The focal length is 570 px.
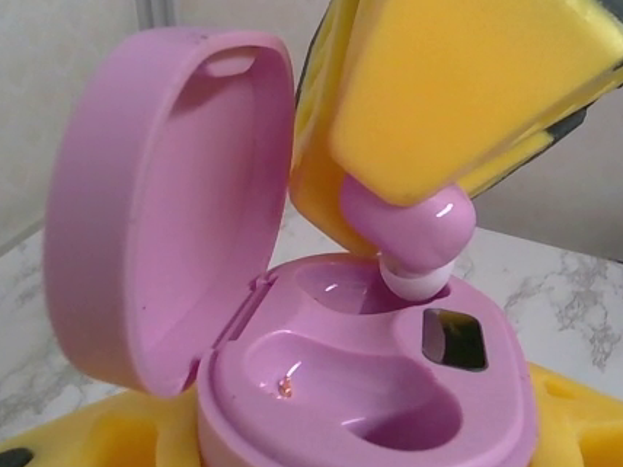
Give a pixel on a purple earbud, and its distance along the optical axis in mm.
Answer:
(411, 237), 78 mm

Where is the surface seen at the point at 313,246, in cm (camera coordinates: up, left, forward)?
(-1.5, -0.4, 64.6)

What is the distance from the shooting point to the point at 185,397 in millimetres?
74

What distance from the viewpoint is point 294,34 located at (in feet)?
2.374

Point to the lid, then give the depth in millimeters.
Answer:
[163, 207], 71 millimeters

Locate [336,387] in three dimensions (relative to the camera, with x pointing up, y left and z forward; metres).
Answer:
(-0.018, -0.003, 0.068)

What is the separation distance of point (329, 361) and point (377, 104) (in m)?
0.033

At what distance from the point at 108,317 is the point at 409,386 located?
34 mm

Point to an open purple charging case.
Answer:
(367, 432)

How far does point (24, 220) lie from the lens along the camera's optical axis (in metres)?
0.676

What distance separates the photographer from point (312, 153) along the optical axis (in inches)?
3.53

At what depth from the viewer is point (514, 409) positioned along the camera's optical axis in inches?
2.35

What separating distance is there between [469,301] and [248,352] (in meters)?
0.036

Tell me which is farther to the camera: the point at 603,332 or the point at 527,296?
the point at 527,296

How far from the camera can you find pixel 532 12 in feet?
0.216

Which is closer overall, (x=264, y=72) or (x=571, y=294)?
(x=264, y=72)

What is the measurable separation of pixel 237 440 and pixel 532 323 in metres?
0.551

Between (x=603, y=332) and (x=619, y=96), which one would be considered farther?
(x=619, y=96)

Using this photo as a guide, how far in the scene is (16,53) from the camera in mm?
607

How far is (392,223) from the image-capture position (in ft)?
0.257
